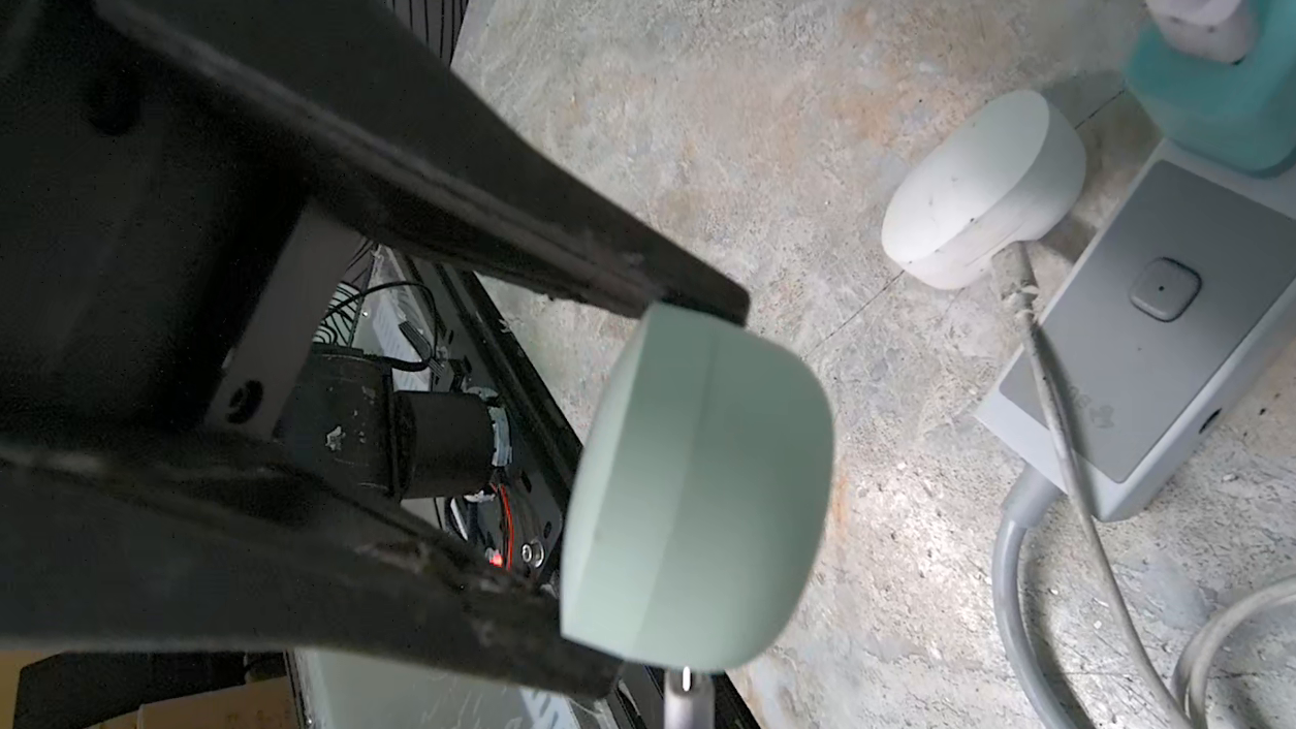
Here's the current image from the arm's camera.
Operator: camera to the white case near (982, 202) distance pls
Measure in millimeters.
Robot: That's 198 mm.
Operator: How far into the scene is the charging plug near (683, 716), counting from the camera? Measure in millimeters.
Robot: 86 mm from the camera.
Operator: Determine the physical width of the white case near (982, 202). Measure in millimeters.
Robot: Roughly 37 mm.
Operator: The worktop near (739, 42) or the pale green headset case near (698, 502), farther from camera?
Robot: I'd go with the worktop.
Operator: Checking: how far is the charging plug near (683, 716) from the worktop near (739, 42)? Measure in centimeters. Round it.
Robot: Around 30 cm.
